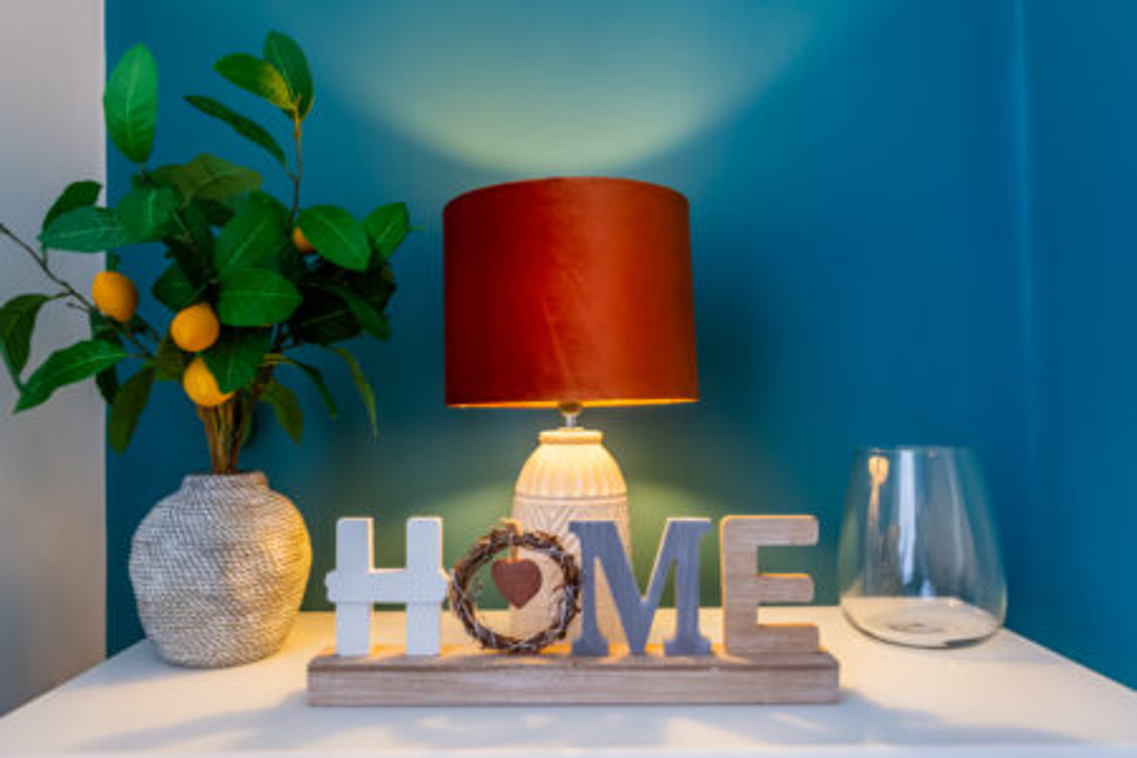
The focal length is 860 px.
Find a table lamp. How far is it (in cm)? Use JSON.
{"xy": [567, 334], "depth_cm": 72.7}
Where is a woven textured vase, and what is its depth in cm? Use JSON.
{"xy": [221, 569], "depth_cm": 72.9}
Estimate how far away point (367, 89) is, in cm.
100.6
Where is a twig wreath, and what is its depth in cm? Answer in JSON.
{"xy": [486, 557], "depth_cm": 70.9}
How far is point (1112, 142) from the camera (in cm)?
78.5
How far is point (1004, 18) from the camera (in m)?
0.98
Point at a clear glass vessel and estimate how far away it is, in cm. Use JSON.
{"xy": [920, 549], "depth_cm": 73.9}
